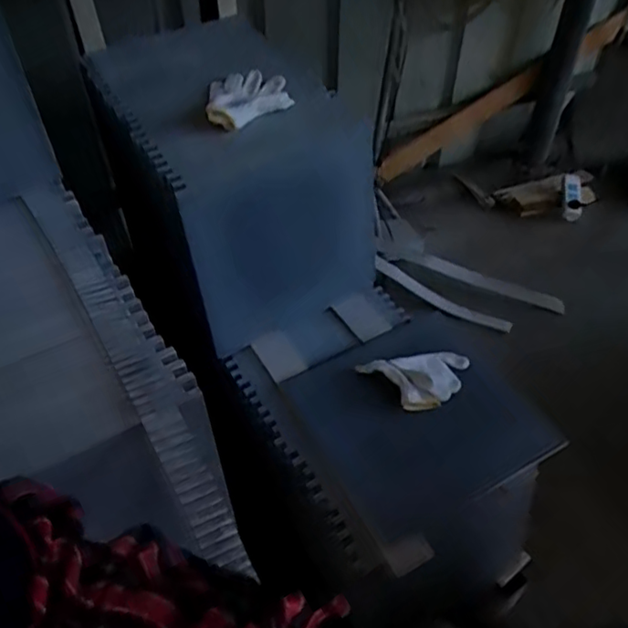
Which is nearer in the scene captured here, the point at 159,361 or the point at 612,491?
the point at 159,361

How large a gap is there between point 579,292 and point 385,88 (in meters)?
1.032

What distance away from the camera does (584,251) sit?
2.038 m

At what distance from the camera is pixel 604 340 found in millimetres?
2016

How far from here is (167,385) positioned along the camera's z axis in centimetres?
62.5

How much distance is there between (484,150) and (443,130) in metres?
0.219

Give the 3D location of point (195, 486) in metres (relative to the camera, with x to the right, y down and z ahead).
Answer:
(-0.109, 0.159, 0.575)

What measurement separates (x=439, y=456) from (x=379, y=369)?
15.3 centimetres

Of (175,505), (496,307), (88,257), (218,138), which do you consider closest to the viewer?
(175,505)

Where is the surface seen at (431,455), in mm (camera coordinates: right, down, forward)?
(165, 199, 882)

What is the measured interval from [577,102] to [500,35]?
508mm

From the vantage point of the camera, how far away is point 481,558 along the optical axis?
95.5cm

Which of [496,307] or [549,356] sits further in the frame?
[549,356]

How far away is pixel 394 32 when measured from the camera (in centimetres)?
137.3

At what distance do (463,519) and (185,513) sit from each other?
41.0 cm

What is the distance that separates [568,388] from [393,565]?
4.615 feet

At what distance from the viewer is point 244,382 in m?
0.983

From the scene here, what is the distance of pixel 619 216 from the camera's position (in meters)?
2.010

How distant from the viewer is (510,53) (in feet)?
5.901

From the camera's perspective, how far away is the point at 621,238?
2.023 m

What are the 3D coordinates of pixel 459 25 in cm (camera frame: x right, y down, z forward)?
(38.3, -76.1, 165.0)

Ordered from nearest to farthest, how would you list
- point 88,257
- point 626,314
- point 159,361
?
point 159,361
point 88,257
point 626,314

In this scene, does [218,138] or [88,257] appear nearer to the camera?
[88,257]
